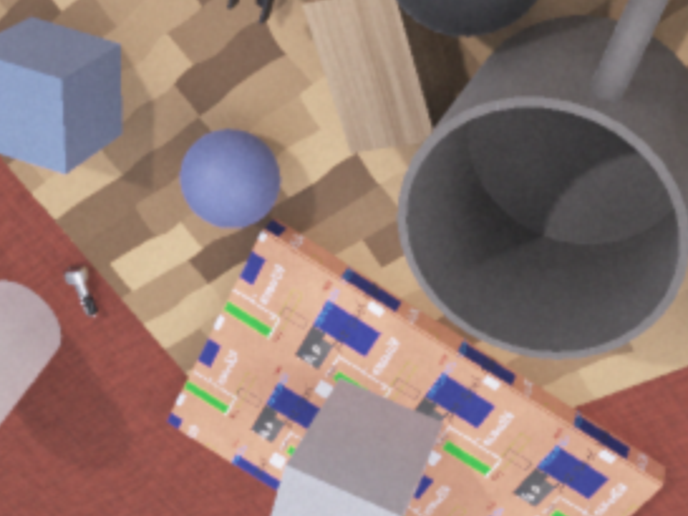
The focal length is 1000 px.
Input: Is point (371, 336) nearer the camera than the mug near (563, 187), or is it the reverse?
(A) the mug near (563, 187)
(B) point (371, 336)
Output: A
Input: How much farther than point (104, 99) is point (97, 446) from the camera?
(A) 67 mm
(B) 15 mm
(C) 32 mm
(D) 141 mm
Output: D
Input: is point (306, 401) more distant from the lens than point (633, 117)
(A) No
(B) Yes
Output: B
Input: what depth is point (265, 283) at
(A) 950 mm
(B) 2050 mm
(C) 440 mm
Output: C
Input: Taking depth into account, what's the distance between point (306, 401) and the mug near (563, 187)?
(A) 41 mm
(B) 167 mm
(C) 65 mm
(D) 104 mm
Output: B
